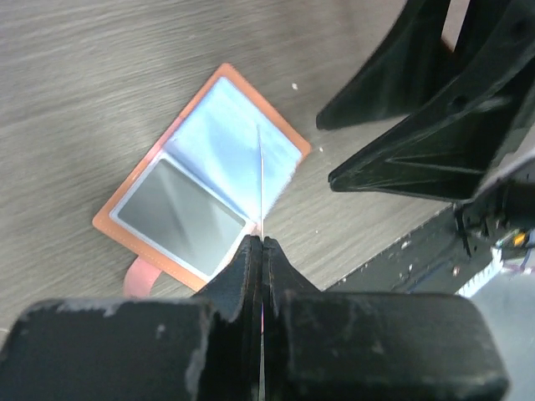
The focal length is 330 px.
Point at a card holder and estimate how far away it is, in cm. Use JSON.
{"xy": [182, 210], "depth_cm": 24.7}
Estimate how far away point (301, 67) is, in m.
0.294
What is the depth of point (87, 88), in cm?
22.1
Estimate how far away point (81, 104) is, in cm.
22.0
